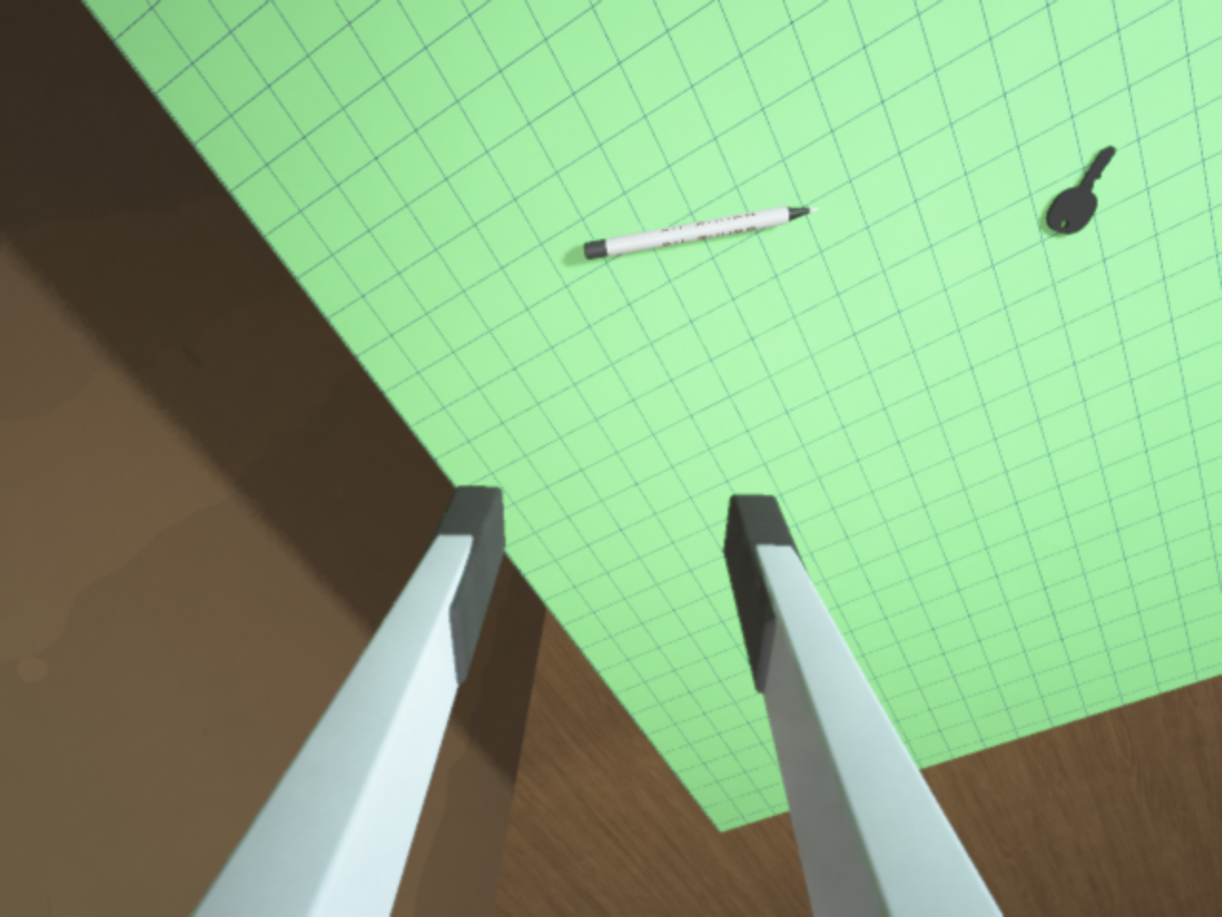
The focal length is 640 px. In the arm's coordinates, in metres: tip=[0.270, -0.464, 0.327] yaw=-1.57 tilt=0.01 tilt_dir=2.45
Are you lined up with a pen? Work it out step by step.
Pen: at (694, 232)
Going straight down, the gripper lands at: (625, 259)
Gap right in the picture ~ 0.039 m
Gap up in the picture ~ 0.018 m
Picture right, in the arm's axes = (cos(yaw), sin(yaw)) = (cos(-1.57), sin(-1.57)) = (0.001, -1.000)
Picture up, in the arm's axes = (-sin(yaw), cos(yaw)) = (1.000, 0.001)
Move = gap right * picture right + gap up * picture up = 0.039 * (0.001, -1.000) + 0.018 * (1.000, 0.001) = (0.018, -0.039) m
Goal = tip + move = (0.270, -0.464) + (0.018, -0.039) = (0.288, -0.503) m
Length of the move = sqrt(0.018**2 + (-0.039)**2) = 0.043 m
Lined up (within 0.02 m)? 0.043 >= 0.02, so no
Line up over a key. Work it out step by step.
Key: at (1079, 199)
Going straight down, the gripper lands at: (625, 259)
Gap right in the picture ~ 0.255 m
Gap up in the picture ~ 0.041 m
Picture right, in the arm's axes = (cos(yaw), sin(yaw)) = (cos(-1.57), sin(-1.57)) = (0.001, -1.000)
Picture up, in the arm's axes = (-sin(yaw), cos(yaw)) = (1.000, 0.001)
Move = gap right * picture right + gap up * picture up = 0.255 * (0.001, -1.000) + 0.041 * (1.000, 0.001) = (0.041, -0.255) m
Goal = tip + move = (0.270, -0.464) + (0.041, -0.255) = (0.311, -0.719) m
Length of the move = sqrt(0.041**2 + (-0.255)**2) = 0.258 m
Already lined up (within 0.02 m)? 0.258 >= 0.02, so no
